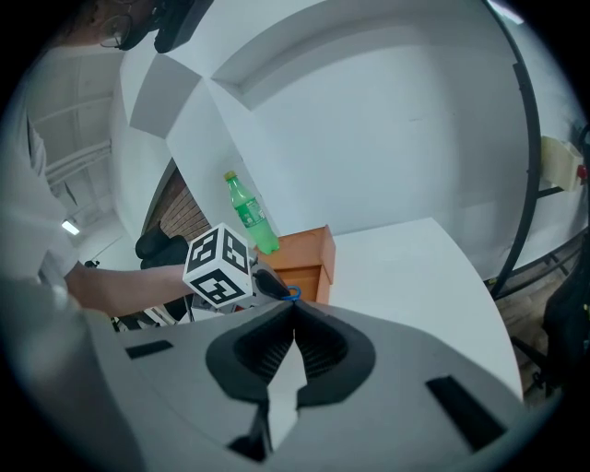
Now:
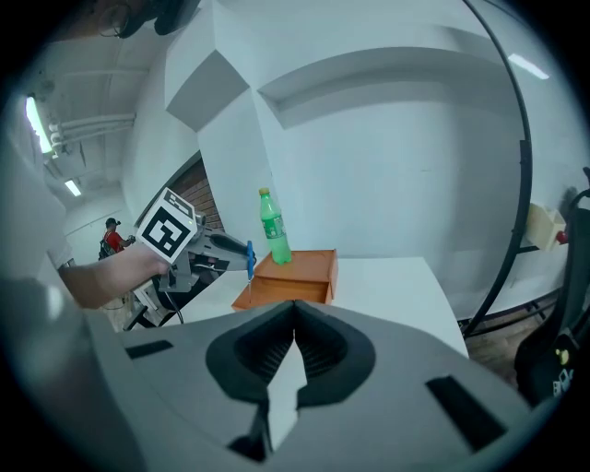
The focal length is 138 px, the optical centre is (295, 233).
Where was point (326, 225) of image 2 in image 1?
[317, 203]
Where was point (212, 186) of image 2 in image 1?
[191, 191]
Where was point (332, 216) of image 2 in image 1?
[321, 191]
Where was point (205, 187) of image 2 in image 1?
[188, 193]
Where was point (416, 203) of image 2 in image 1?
[411, 159]
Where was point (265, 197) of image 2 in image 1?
[232, 182]
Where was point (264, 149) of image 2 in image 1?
[229, 135]
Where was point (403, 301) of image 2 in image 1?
[417, 274]
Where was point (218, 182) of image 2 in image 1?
[195, 183]
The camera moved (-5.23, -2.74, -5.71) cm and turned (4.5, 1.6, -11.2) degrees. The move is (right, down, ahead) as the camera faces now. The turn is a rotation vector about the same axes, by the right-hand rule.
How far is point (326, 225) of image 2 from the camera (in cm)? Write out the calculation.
In image 1: (317, 203)
Lens distortion: small
Without the rotation = (317, 203) rotated by (-4.5, -1.6, 11.2) degrees = (317, 219)
Disparity in x = 317 − 326 = -9 px, too small to triangulate
Depth ≈ 68.1 cm
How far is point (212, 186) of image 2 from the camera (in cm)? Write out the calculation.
In image 1: (191, 191)
Lens distortion: too large to triangulate
Depth ≈ 63.8 cm
